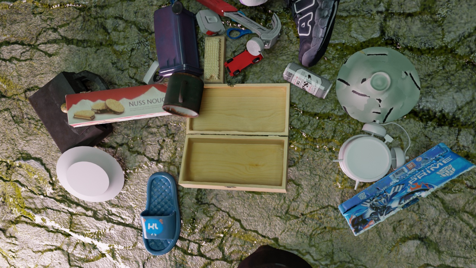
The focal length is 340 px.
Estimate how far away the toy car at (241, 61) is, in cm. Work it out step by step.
Edge pixels: (229, 73), (261, 53)
Physical size across the line of sight ≈ 9.0 cm
Apparent size = √((261 − 229)² + (73 − 53)²) = 38 px
Depth = focal length × physical size ÷ apparent size = 340 × 9.0 ÷ 38 = 80.5 cm
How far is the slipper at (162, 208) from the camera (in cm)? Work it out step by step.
Edge pixels: (155, 172), (164, 254)
Physical size across the line of sight ≈ 20.7 cm
Apparent size = √((164 − 155)² + (254 − 172)²) = 82 px
Depth = focal length × physical size ÷ apparent size = 340 × 20.7 ÷ 82 = 85.8 cm
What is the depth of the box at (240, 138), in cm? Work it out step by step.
Edge pixels: (185, 138), (288, 138)
Physical size across the line of sight ≈ 24.2 cm
Apparent size = 288 − 185 = 103 px
Depth = focal length × physical size ÷ apparent size = 340 × 24.2 ÷ 103 = 79.9 cm
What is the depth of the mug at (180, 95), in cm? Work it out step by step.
Edge pixels: (188, 73), (179, 116)
Physical size across the line of sight ≈ 9.7 cm
Apparent size = √((188 − 179)² + (116 − 73)²) = 44 px
Depth = focal length × physical size ÷ apparent size = 340 × 9.7 ÷ 44 = 75.0 cm
